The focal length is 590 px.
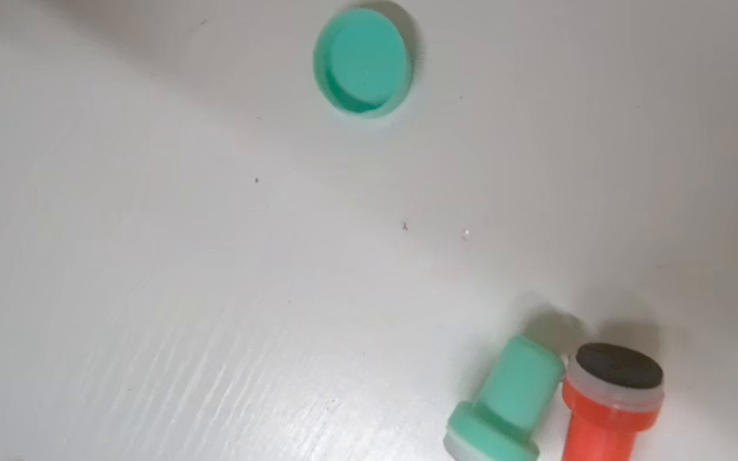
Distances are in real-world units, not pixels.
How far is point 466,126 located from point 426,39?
1.01 inches

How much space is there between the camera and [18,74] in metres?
0.217

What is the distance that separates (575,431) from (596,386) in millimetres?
15

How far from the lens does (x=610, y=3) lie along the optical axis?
160mm

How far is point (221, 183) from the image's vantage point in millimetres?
196

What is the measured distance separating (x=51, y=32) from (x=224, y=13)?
5.6 centimetres

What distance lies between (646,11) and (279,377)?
0.146 metres

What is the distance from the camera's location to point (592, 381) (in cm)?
13.8

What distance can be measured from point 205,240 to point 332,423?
2.56 inches

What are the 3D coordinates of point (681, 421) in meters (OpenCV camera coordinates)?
(0.089, 0.051, 0.150)

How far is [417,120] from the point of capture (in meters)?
0.177

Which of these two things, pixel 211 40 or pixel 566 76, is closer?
pixel 566 76

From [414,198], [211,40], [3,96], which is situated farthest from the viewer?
[3,96]

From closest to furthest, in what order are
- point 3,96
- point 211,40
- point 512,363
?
1. point 512,363
2. point 211,40
3. point 3,96

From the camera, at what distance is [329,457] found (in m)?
0.184

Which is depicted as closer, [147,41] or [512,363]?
[512,363]

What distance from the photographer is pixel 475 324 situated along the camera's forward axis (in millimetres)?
170

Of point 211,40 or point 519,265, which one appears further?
point 211,40

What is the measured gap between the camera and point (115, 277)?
20.7cm

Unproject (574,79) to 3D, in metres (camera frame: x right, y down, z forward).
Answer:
(0.058, -0.039, 0.163)

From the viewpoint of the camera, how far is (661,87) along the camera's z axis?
0.508 feet

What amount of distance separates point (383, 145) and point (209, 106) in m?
0.054

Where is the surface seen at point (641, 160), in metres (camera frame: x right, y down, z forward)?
(0.076, -0.018, 0.156)
